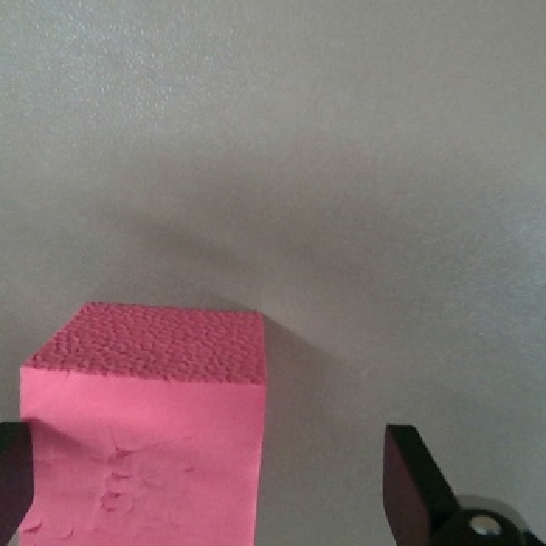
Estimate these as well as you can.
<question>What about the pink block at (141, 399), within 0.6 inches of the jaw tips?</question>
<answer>No</answer>
